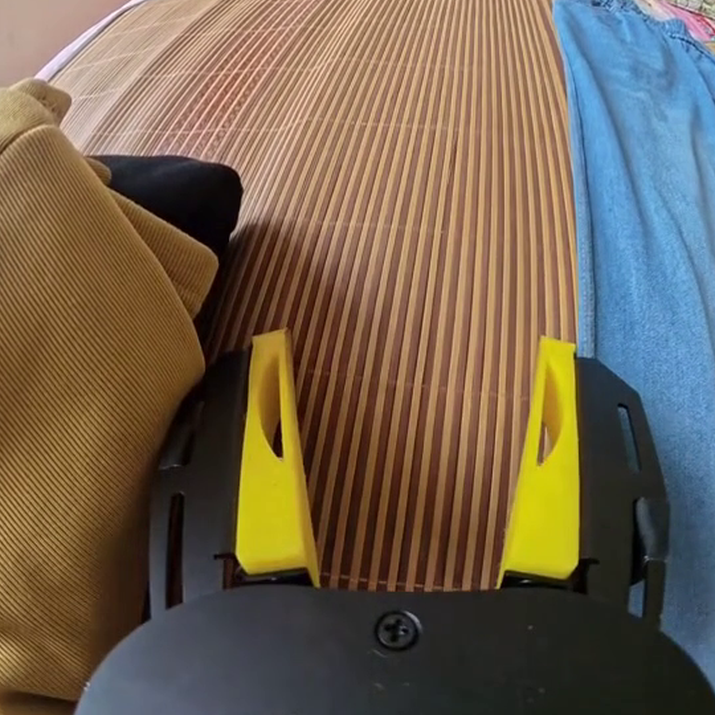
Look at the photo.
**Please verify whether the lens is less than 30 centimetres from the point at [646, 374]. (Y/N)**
Y.

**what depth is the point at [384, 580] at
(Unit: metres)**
Somewhere near 0.153 metres.

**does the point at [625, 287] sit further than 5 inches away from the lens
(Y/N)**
Y.

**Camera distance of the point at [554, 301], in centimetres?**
It's 18.2 centimetres away.

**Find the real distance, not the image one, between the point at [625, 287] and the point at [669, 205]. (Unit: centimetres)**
About 9.4 centimetres.

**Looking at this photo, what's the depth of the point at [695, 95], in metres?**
It's about 0.229 metres away.

